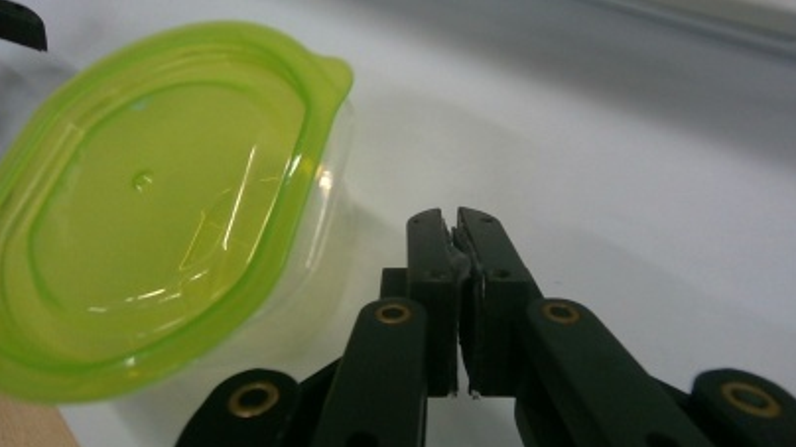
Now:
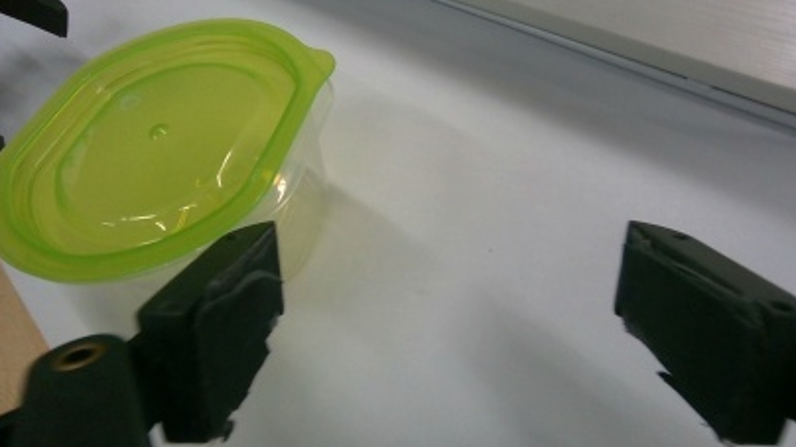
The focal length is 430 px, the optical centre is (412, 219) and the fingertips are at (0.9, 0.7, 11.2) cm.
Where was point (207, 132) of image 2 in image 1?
[201, 176]
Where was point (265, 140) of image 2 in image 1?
[276, 181]
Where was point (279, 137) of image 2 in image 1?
[293, 179]
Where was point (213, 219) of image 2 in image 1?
[239, 293]
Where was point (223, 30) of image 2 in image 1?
[207, 37]
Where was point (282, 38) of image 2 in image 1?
[282, 43]
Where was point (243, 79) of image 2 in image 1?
[236, 99]
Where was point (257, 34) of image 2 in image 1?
[249, 40]
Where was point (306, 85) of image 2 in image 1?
[319, 108]
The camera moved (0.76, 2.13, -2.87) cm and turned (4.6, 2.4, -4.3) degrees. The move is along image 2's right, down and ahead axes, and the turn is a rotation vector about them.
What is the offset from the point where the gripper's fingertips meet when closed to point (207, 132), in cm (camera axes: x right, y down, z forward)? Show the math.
Match in image 1: (201, 176)
Lens distortion: small
Corrected for the turn = (201, 176) rotated by (-4.6, -2.4, 4.3) degrees = (182, 193)
Shift in y = 193 - 132 = 61 px
Pixels from centre = 193 - 219 = -26 px
Depth = (focal length · move down - pixels from centre · move ahead) / shift = (430 · 2.13 - (-26) · (-2.87)) / 61 = (915.9 - 74.62) / 61 = 841.28 / 61 = 13.8 cm
Right of the camera = (x - centre x) · depth / focal length = (207 - 412) · 13.8 / 430 = -6.6 cm
Down from the camera = (y - centre y) · depth / focal length = (132 - 219) · 13.8 / 430 = -2.8 cm
From the fingertips = (right, down, depth) - fingertips = (-6.6, -2.8, 13.8) - (0.9, 0.7, 11.2) = (-7.5, -3.5, 2.6) cm
Between the fingers? no
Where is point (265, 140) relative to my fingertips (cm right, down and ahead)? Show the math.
Match in image 1: (276, 181)
Lens distortion: small
Corrected for the turn = (276, 181) rotated by (-4.6, -2.4, 4.3) degrees = (259, 204)
Shift in y = 204 - 140 = 64 px
Pixels from centre = 204 - 219 = -15 px
Depth = (focal length · move down - pixels from centre · move ahead) / shift = (430 · 2.13 - (-15) · (-2.87)) / 64 = (915.9 - 43.05) / 64 = 872.85 / 64 = 13.6 cm
Right of the camera = (x - centre x) · depth / focal length = (265 - 412) · 13.6 / 430 = -4.6 cm
Down from the camera = (y - centre y) · depth / focal length = (140 - 219) · 13.6 / 430 = -2.5 cm
From the fingertips = (right, down, depth) - fingertips = (-4.6, -2.5, 13.6) - (0.9, 0.7, 11.2) = (-5.5, -3.2, 2.4) cm
Between the fingers? no
